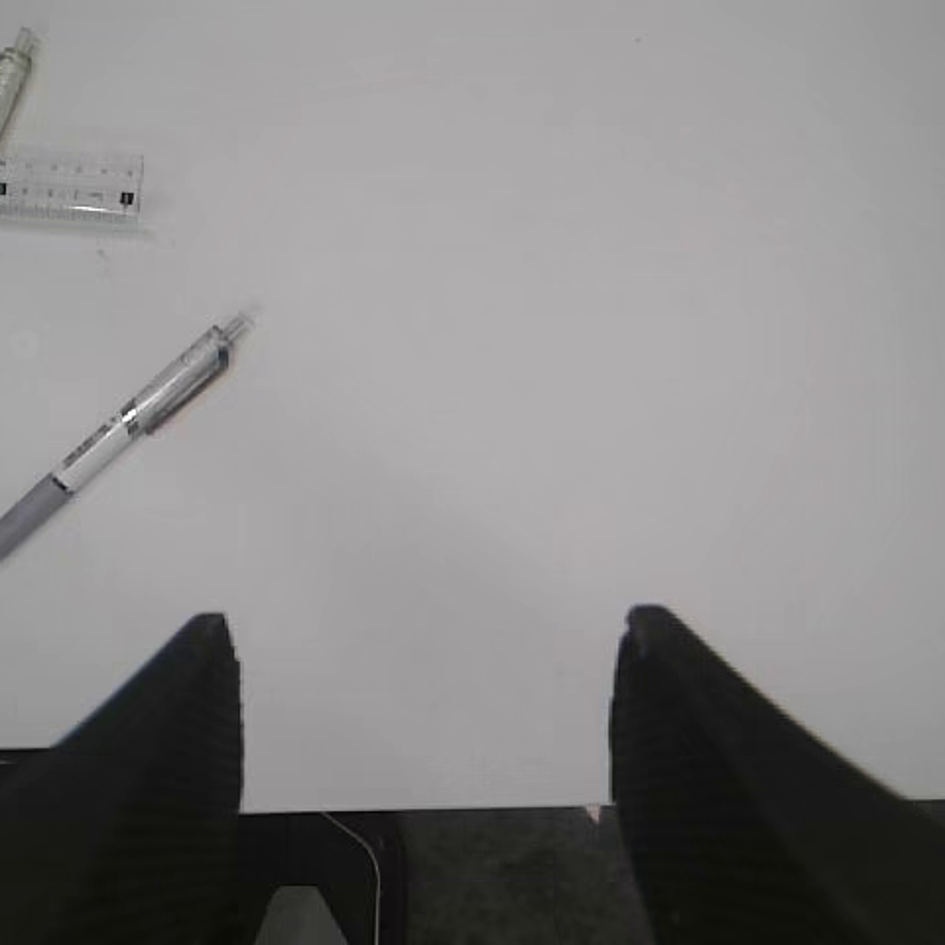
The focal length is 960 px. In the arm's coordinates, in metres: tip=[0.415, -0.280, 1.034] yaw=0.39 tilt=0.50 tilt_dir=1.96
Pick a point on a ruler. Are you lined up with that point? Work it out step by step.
Ruler: pixel (34, 182)
Spot straight below the gripper: (408, 544)
Offset right in the image ≈ -0.149 m
Offset up in the image ≈ 0.145 m
Image right, in the arm's axes = (cos(yaw), sin(yaw)) = (cos(0.39), sin(0.39)) = (0.925, 0.380)
Image up, in the arm's axes = (-sin(yaw), cos(yaw)) = (-0.380, 0.925)
Move = offset right × image right + offset up × image up = -0.149 × (0.925, 0.380) + 0.145 × (-0.380, 0.925) = (-0.193, 0.078) m
New position = tip + move = (0.415, -0.280) + (-0.193, 0.078) = (0.222, -0.202) m
Length of the move = √((-0.193)² + 0.078²) = 0.208 m
Lined up (within 0.02 m)? 0.208 ≥ 0.02, so no
